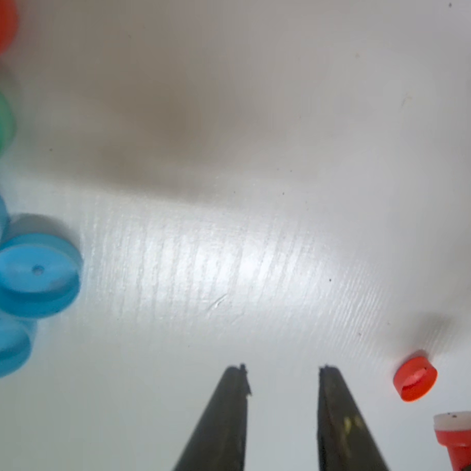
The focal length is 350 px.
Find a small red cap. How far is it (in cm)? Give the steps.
Location: (416, 376)
Edges: (398, 392), (431, 365)
Size in the image = √((431 - 398)² + (392 - 365)²) = 43 px
Actual size ≈ 2.5 cm
Depth = focal length × actual size / size in the image = 350 × 2.5 / 43 = 20.3 cm
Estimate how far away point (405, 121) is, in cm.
13.8
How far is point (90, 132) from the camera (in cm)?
10.2
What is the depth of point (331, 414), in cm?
7.4
